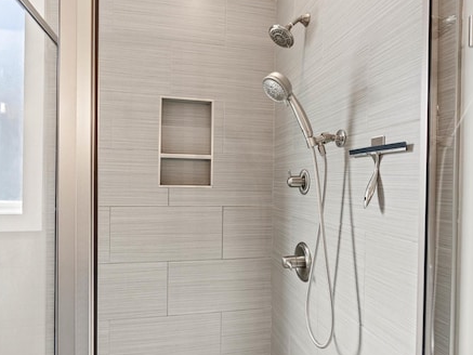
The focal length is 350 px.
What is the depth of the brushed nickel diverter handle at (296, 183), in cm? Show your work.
Opposite edges: (302, 169), (302, 194)
Actual span ≈ 9.5 cm
Span in pixels = 194 - 169 = 25 px
Depth = focal length × actual span / span in pixels = 350 × 9.5 / 25 = 133.0 cm
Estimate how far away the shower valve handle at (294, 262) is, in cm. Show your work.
Opposite edges: (303, 241), (303, 282)
Actual span ≈ 15.4 cm
Span in pixels = 282 - 241 = 41 px
Depth = focal length × actual span / span in pixels = 350 × 15.4 / 41 = 131.5 cm
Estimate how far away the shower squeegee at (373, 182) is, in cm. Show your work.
Opposite edges: (407, 142), (363, 205)
Actual span ≈ 19.1 cm
Span in pixels = √((407 - 363)² + (205 - 142)²) = 77 px
Depth = focal length × actual span / span in pixels = 350 × 19.1 / 77 = 86.8 cm
